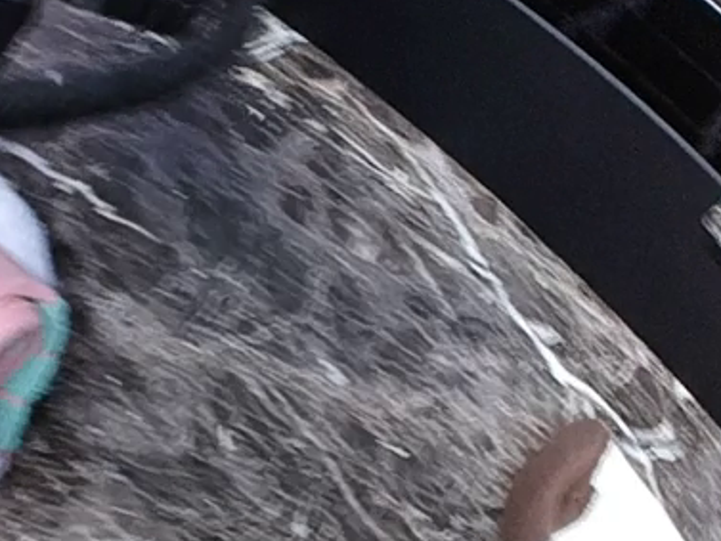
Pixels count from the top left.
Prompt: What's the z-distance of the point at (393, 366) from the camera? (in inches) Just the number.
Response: 8.1

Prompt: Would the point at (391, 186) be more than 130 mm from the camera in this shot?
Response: yes

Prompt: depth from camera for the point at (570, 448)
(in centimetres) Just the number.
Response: 20.0

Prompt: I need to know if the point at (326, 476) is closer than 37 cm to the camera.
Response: yes

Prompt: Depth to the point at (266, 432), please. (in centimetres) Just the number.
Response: 17.7

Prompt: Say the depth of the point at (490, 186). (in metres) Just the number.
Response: 0.276

